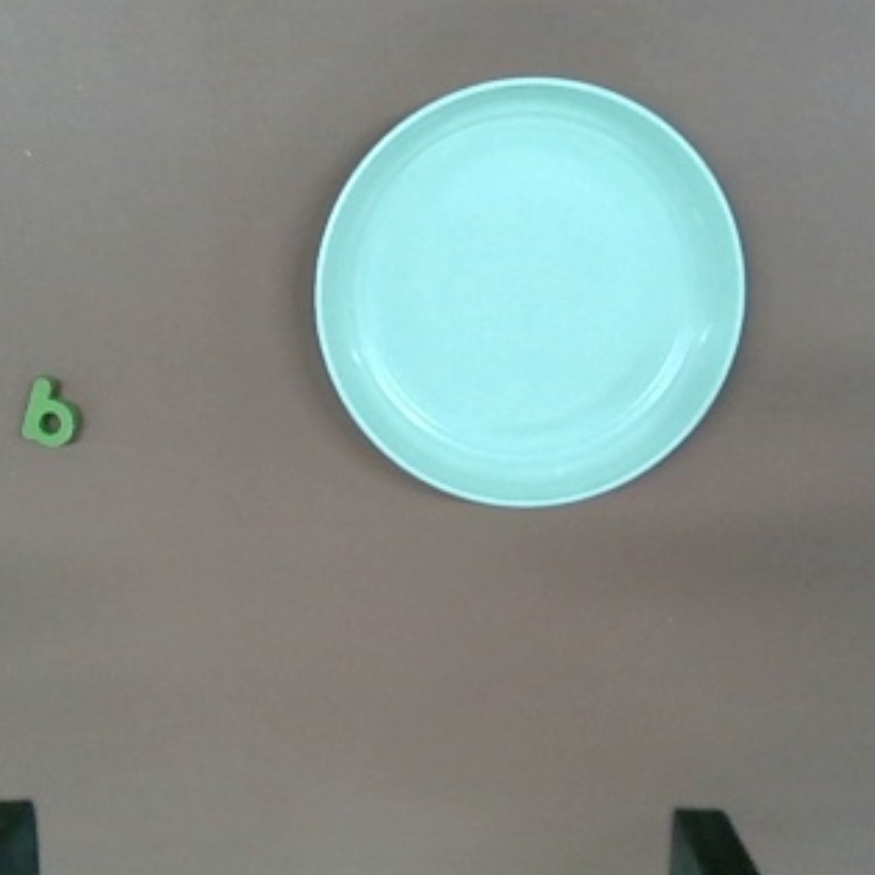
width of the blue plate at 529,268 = 19.7 centimeters
